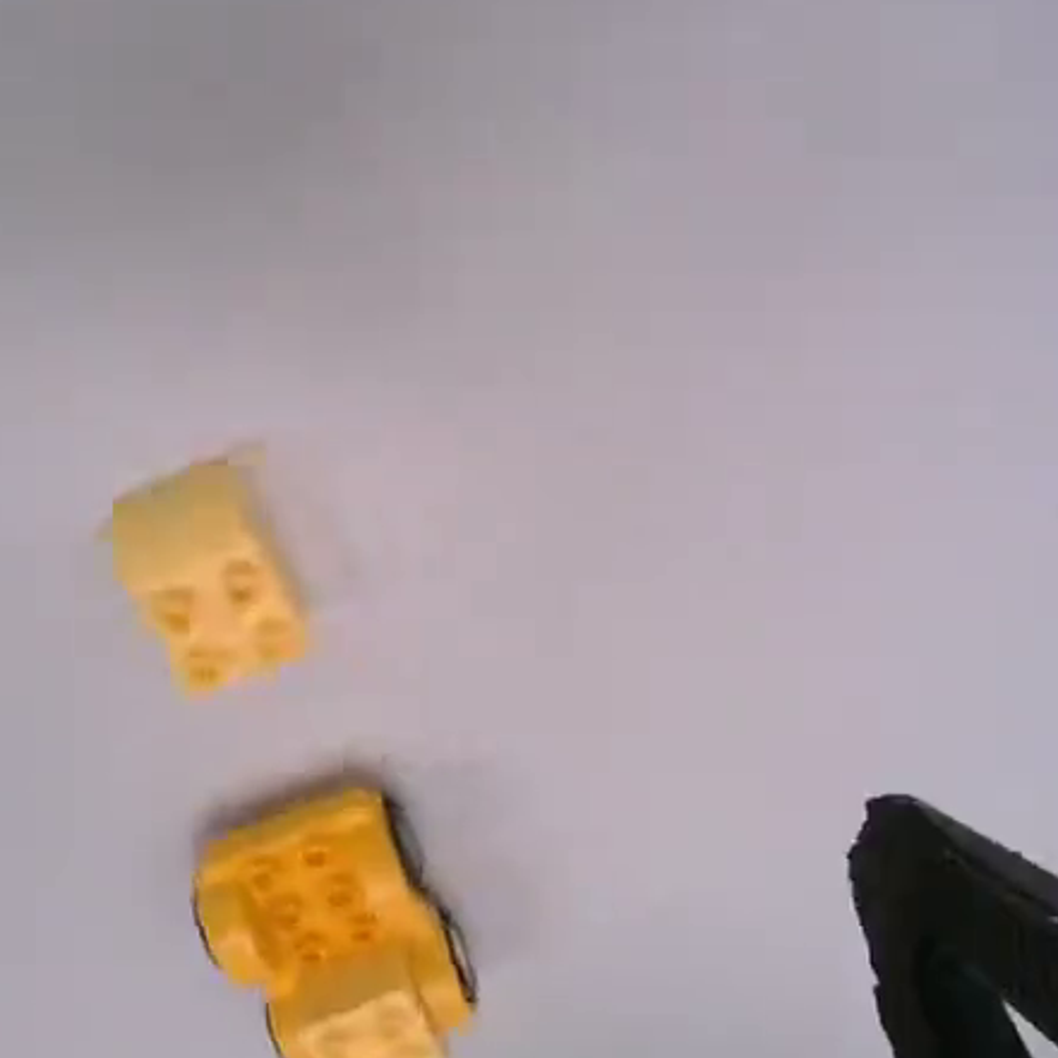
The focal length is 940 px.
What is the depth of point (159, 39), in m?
0.184
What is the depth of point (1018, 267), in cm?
23.1
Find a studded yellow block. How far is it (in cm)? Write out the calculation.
Location: (209, 579)
Edges: (171, 473), (241, 680)
Apparent span = √((241 - 171)² + (680 - 473)²) = 219 px
Real span ≈ 5.1 cm
Depth = focal length × real span / apparent span = 940 × 5.1 / 219 = 21.9 cm
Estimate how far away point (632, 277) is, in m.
0.218
